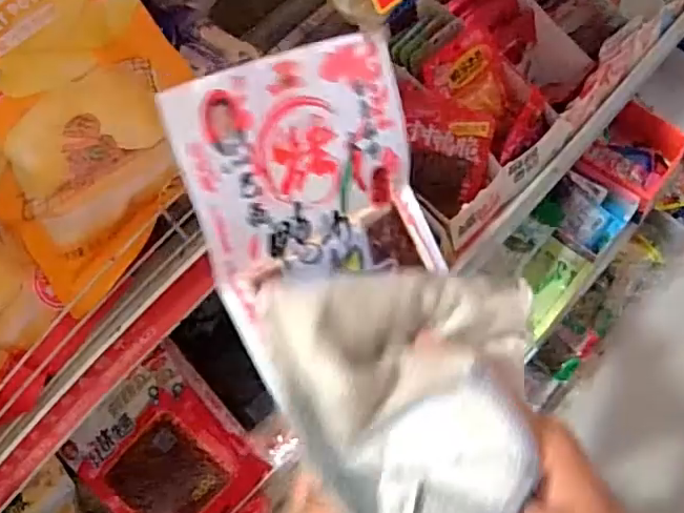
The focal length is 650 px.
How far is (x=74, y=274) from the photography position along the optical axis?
1.087 feet

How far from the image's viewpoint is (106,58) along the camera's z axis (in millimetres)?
342

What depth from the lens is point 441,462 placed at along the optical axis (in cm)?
24.9

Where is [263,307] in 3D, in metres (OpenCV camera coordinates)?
(-0.034, 0.022, 0.278)

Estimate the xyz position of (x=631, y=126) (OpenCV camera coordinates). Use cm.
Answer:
(48.9, -23.7, 101.9)

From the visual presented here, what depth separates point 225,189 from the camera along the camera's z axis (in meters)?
0.268

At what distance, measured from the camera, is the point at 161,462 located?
1.999ft

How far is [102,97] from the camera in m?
0.336

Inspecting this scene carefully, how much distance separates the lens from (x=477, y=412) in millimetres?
258

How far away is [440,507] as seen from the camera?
236mm

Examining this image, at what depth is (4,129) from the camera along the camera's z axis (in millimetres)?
304
